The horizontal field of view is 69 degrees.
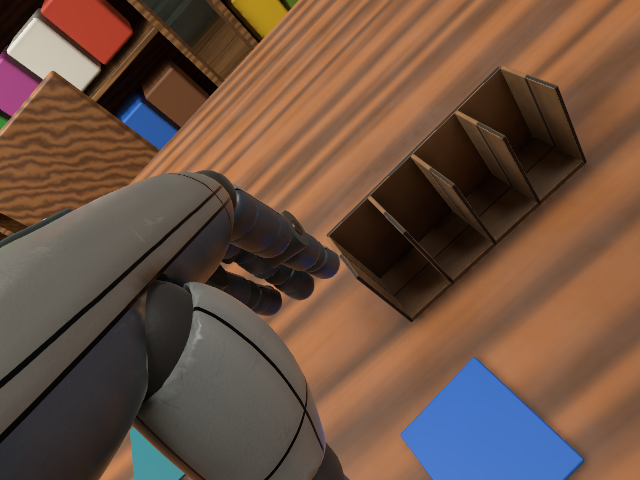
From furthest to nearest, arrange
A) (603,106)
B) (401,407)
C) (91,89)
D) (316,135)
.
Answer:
(91,89) > (316,135) > (603,106) > (401,407)

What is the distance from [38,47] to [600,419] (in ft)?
7.512

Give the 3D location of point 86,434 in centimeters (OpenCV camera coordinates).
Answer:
(-3.0, 2.5, 6.0)

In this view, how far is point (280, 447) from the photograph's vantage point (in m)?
0.086

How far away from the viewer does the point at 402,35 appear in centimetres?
53.4

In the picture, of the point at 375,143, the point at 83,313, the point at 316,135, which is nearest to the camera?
the point at 83,313

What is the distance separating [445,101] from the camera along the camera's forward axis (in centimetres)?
43.4

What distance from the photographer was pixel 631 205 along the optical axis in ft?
0.937

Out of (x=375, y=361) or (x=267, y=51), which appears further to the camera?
(x=267, y=51)

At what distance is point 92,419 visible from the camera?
61mm

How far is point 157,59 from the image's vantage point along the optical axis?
2.393 m

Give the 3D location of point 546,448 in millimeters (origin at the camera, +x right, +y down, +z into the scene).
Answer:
(120, 110, 247)

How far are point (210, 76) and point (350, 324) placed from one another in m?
2.066

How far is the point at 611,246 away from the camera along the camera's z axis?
0.281 m

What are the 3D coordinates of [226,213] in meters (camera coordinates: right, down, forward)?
(-0.023, -0.007, 0.116)

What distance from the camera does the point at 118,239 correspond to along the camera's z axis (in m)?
0.082

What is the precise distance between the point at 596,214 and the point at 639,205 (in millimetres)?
23

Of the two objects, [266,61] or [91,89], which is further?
[91,89]

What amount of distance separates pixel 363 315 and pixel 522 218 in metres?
0.137

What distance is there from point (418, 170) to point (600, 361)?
0.521 feet

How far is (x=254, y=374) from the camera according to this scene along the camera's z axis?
83 mm

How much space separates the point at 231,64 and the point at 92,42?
1.083 metres

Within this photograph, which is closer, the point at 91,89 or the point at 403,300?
the point at 403,300
